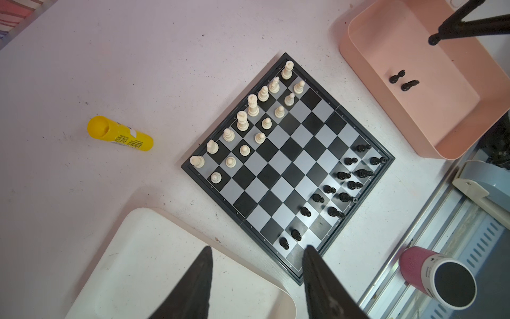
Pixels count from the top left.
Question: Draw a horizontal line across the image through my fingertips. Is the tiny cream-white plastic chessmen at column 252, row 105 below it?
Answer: No

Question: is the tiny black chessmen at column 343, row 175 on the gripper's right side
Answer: Yes

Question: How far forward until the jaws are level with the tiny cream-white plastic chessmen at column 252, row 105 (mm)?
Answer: About 204 mm

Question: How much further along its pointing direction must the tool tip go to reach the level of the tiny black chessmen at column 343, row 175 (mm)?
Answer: About 178 mm

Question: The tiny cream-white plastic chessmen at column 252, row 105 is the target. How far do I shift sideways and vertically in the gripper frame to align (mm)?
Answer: Left by 2 mm and up by 34 mm

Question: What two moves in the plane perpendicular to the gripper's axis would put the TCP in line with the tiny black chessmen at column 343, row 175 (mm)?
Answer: Right by 140 mm and down by 63 mm

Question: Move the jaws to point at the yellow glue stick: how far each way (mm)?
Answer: Left by 164 mm and up by 14 mm

